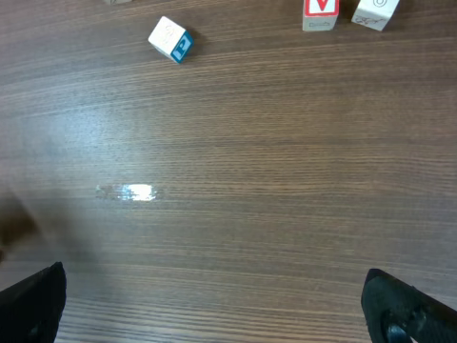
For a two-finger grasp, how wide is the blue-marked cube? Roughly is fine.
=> roughly 4 centimetres
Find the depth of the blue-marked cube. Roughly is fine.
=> roughly 32 centimetres
